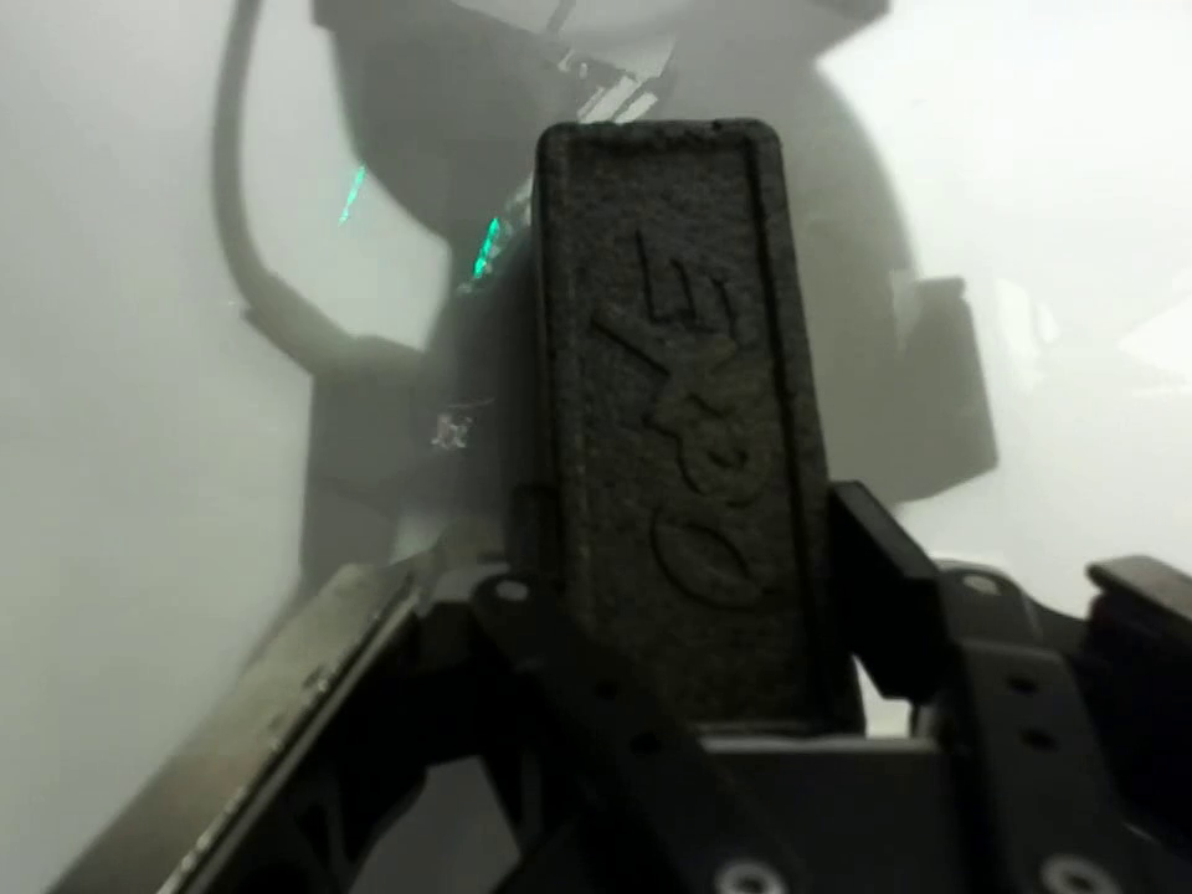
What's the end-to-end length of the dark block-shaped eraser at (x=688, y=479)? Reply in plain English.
Physically, the dark block-shaped eraser at (x=688, y=479) is about 4.3 in in length.
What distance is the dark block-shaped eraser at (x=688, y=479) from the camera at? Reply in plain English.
Relative to the camera, the dark block-shaped eraser at (x=688, y=479) sits at a depth of 6.0 in.
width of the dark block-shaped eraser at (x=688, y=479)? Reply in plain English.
To grasp the dark block-shaped eraser at (x=688, y=479), the gripper must open about 1.8 in.
